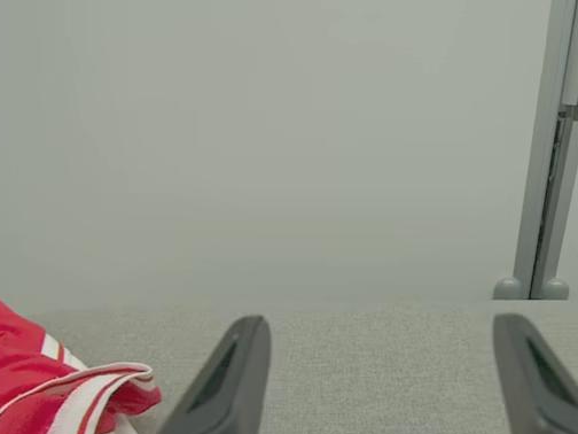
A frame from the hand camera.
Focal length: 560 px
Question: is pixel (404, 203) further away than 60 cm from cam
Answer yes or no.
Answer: Yes

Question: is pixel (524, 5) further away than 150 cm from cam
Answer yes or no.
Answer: No

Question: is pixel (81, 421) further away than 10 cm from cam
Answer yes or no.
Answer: Yes

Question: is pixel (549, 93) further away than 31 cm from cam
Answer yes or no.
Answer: Yes

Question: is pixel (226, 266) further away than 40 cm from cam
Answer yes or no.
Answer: Yes

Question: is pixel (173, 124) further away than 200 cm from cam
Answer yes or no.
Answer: No

